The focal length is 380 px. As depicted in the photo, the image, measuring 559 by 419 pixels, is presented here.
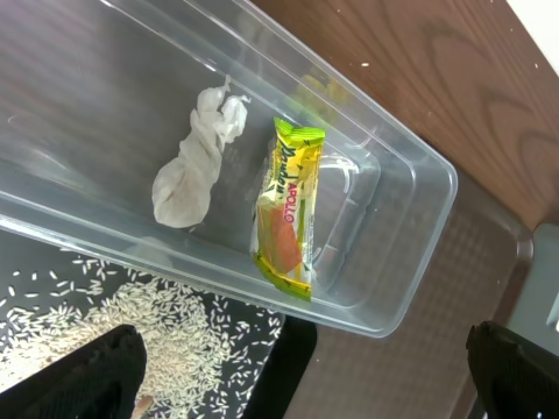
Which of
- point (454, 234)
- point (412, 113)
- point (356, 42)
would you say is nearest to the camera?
point (356, 42)

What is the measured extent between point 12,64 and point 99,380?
0.221 m

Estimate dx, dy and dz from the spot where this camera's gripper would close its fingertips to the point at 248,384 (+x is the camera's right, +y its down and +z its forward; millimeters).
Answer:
(-32, 120, 237)

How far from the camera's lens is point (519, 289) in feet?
1.602

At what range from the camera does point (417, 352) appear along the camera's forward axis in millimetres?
428

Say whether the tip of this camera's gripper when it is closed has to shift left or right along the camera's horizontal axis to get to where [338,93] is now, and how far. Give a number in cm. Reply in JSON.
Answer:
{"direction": "right", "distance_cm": 3.4}

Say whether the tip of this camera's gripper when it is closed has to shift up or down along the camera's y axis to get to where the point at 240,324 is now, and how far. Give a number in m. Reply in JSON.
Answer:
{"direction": "down", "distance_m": 0.062}

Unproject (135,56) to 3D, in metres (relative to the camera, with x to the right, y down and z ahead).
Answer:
(-0.093, -0.100, 0.252)

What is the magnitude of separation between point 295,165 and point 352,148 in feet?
0.273

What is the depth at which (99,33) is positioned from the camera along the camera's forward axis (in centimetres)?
24.1

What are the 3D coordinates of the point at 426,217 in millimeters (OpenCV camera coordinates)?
(107, 6, 269)

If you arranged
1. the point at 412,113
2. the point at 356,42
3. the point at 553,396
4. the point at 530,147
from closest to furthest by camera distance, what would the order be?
the point at 553,396, the point at 356,42, the point at 412,113, the point at 530,147

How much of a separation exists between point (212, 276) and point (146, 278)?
0.075 meters

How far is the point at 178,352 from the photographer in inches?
11.72

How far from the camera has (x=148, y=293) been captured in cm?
28.0

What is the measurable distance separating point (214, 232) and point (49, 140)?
12.3 centimetres

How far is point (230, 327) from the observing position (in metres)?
0.314

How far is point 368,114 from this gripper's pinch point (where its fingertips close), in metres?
0.179

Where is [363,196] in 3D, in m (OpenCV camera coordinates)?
(0.079, -0.012, 0.349)

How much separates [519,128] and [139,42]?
43.7 cm

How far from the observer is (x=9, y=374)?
9.83 inches

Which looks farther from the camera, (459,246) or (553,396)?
(459,246)

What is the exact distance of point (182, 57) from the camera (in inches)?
10.40

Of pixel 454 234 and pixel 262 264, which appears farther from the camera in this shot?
pixel 454 234

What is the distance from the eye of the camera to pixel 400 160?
0.917ft

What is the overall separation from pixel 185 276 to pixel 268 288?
5.4 cm

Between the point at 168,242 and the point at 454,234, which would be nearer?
the point at 168,242
